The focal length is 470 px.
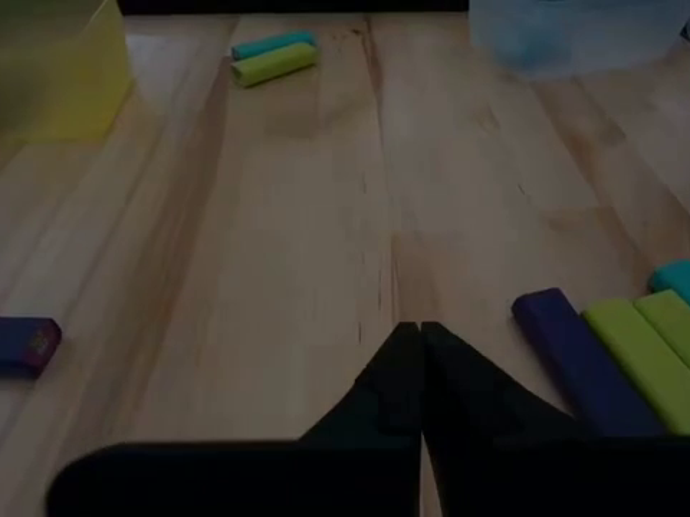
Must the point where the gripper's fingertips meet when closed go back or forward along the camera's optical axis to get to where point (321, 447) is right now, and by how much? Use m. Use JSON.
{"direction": "back", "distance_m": 0.073}

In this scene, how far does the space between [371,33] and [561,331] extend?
1.277ft

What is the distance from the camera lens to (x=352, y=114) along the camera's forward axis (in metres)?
0.366

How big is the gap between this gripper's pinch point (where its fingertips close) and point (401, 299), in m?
0.126

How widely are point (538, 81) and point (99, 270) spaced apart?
0.368 metres

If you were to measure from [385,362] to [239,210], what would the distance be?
0.224 meters

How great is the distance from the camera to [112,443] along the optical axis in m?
0.190

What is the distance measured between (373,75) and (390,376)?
0.383 metres

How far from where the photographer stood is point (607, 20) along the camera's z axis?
372 millimetres

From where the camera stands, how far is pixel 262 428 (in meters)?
0.190

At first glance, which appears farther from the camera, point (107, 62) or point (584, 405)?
point (107, 62)

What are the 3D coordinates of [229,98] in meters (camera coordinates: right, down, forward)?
(-0.094, -0.131, 0.389)

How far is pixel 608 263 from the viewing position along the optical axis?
24.4 cm

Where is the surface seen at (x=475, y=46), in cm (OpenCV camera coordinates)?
(12.9, -21.0, 45.2)

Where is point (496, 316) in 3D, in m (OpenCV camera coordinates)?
(0.074, 0.029, 0.223)

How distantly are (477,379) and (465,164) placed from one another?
0.261m

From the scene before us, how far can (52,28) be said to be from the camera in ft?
1.242

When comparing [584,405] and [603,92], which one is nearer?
[584,405]

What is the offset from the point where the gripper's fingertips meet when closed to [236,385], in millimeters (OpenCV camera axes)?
(-65, 35, 97)

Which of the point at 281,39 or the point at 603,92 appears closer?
the point at 603,92

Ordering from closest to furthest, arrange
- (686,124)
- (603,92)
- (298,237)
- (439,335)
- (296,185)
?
1. (439,335)
2. (298,237)
3. (296,185)
4. (686,124)
5. (603,92)

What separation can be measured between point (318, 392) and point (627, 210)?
217mm

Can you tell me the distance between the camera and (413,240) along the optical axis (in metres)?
0.263

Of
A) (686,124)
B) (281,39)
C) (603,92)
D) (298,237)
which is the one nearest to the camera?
(298,237)

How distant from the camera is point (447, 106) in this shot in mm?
369

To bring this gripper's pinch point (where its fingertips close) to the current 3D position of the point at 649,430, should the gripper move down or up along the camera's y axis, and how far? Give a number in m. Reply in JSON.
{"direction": "down", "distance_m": 0.045}

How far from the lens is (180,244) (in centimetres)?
26.9
